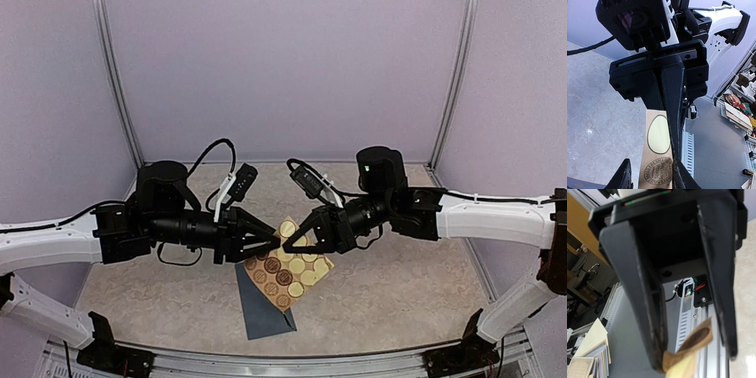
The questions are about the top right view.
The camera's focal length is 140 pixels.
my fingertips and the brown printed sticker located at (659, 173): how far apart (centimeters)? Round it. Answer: The straight-line distance between the gripper tips and the brown printed sticker located at (659, 173) is 1 cm.
